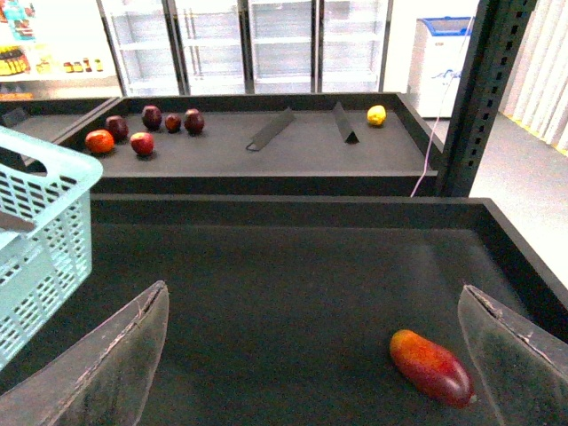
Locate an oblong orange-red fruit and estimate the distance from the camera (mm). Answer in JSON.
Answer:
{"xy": [430, 366], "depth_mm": 468}

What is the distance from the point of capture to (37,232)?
374mm

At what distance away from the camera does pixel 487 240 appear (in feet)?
2.417

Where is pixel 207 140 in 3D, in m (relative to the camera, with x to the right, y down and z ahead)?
(-0.277, -0.277, 1.274)

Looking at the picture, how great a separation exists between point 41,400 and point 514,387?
3.74 inches

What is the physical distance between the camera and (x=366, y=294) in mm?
644

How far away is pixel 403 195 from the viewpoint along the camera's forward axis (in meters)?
0.884

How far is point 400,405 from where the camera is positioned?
0.468 m

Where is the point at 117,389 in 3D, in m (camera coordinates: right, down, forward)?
(-0.035, 0.036, 0.074)

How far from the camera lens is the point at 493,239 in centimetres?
72.0

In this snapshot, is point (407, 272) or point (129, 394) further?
point (407, 272)

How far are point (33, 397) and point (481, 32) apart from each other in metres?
0.789

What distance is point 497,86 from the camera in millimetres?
648

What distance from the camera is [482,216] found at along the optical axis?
76.3cm

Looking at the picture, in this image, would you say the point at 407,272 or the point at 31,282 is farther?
the point at 407,272

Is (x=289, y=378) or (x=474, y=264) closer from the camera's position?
(x=289, y=378)

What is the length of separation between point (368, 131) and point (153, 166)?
0.764 metres

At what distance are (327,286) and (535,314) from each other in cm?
35.1
